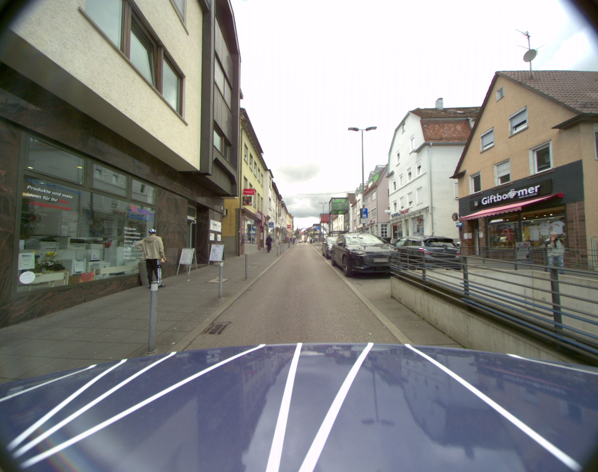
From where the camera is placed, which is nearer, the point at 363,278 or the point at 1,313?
the point at 1,313

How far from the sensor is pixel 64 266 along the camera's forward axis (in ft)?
16.5

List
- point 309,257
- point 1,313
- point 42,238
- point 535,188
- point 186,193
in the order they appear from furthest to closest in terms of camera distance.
point 309,257 → point 535,188 → point 186,193 → point 42,238 → point 1,313

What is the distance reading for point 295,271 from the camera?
10.1 meters

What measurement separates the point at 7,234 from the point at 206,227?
7144 millimetres

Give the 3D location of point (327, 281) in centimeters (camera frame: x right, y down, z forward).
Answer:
(102, 157, 774)

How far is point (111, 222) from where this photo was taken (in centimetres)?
831

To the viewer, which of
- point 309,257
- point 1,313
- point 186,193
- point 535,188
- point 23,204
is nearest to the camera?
point 1,313

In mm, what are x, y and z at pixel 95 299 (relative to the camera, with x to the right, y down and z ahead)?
(-4662, 1390, 4776)

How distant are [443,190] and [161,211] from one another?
23056mm

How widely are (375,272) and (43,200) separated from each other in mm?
8109

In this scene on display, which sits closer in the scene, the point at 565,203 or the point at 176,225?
the point at 176,225

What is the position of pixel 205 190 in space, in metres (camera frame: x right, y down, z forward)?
(-4.49, -2.28, 9.94)

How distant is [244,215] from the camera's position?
55.0ft

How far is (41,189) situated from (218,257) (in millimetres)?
7021

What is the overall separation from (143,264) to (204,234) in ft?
16.1

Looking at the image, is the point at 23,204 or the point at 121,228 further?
the point at 121,228

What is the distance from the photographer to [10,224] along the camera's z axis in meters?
3.40

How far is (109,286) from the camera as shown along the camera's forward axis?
203 inches

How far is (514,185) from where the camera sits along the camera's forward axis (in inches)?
480

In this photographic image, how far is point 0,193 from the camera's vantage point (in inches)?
130

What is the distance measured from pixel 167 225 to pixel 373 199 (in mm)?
35339

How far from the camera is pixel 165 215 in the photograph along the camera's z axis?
7.29 meters
